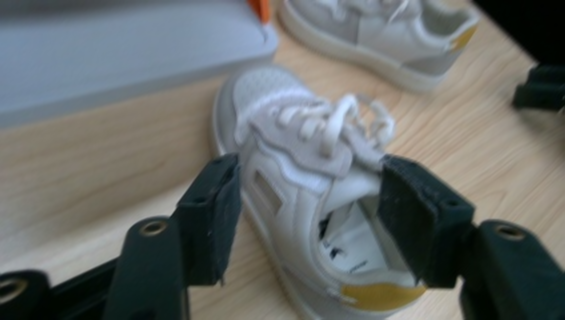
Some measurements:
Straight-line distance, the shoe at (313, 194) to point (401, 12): 18 centimeters.
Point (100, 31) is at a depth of 19 centimeters.
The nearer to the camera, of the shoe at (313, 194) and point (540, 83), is the shoe at (313, 194).
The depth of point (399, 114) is 25 centimeters.
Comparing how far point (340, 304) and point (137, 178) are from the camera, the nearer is point (340, 304).
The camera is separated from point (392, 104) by 25 centimeters.
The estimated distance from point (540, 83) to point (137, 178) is 41 centimeters.
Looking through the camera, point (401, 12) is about 22 centimeters away.
